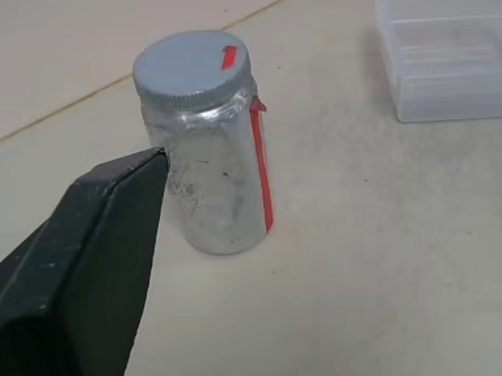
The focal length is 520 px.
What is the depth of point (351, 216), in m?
0.280
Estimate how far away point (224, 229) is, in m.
0.253
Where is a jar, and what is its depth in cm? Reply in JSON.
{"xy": [209, 150], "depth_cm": 21.8}
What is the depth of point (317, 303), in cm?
24.4
